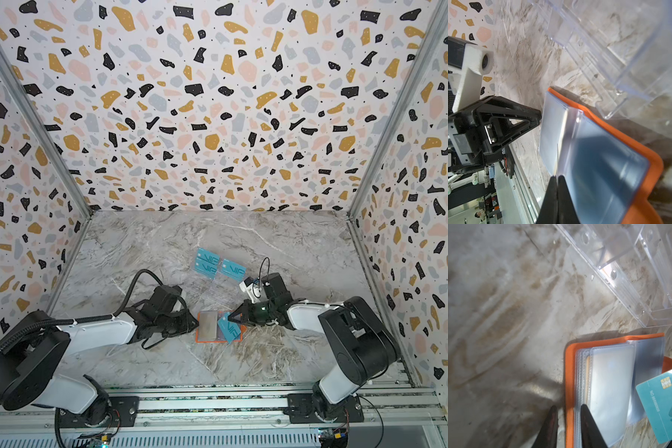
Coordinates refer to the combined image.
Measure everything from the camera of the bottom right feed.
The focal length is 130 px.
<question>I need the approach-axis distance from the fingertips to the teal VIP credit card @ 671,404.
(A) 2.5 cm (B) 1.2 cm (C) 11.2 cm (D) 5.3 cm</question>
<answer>(A)</answer>
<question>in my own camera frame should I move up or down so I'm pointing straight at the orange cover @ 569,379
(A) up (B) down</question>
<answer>(A)</answer>
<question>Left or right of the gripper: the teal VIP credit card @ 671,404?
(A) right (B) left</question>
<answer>(A)</answer>
